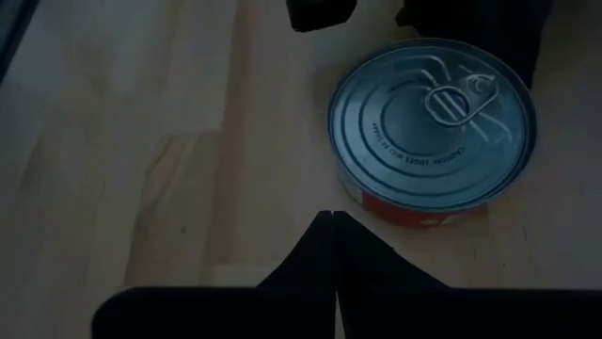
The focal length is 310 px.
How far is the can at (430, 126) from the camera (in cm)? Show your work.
Physical span: about 8.2 cm
Opposite edges: (390, 45), (472, 209)
Apparent span = sqrt((472 - 390)^2 + (209 - 45)^2) = 183 px
Depth = focal length * physical span / apparent span = 310 * 8.2 / 183 = 13.9 cm
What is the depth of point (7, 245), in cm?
18.5
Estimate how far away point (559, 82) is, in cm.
16.1
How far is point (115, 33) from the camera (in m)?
0.242
